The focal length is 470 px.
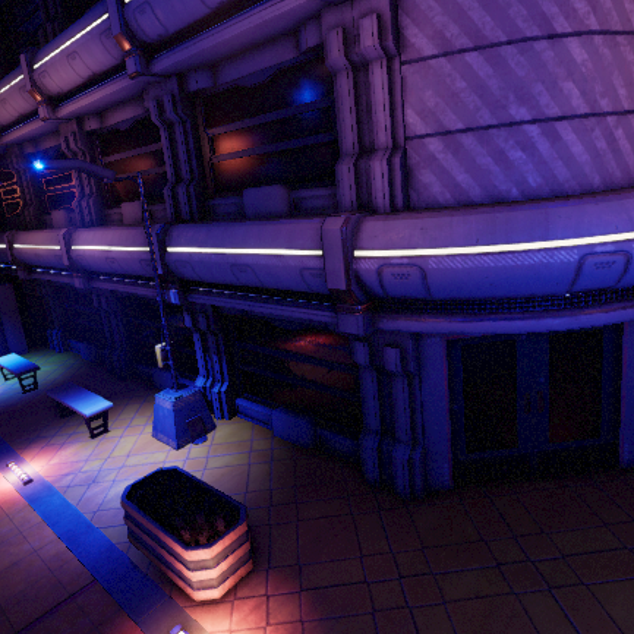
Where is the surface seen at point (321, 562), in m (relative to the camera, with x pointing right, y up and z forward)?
(0.05, -3.44, 6.91)

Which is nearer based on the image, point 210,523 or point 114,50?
point 210,523

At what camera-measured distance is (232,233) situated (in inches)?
321

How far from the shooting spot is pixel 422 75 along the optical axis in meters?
6.19

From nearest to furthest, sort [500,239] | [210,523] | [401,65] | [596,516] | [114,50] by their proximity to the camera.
[500,239] → [401,65] → [210,523] → [596,516] → [114,50]

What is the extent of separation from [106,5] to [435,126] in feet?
23.6

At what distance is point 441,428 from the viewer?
25.7 feet

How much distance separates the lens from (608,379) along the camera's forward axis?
311 inches

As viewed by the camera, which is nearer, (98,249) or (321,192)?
(321,192)

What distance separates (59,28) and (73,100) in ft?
8.01

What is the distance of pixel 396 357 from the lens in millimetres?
7344

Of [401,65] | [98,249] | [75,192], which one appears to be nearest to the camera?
[401,65]

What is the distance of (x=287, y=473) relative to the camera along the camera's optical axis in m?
8.99

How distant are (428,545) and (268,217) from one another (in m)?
5.91

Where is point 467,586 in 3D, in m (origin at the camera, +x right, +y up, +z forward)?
(1.91, -3.41, 6.34)

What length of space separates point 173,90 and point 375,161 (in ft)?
17.2

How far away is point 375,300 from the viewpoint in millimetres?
7015

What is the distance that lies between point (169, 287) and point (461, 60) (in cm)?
704

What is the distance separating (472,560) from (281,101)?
307 inches

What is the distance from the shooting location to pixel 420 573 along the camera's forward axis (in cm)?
660

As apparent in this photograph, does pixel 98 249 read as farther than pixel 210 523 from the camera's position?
Yes

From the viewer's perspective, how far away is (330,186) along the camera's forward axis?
7.72m

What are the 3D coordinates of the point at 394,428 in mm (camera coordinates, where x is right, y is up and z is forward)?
(1292, -1840, 8117)
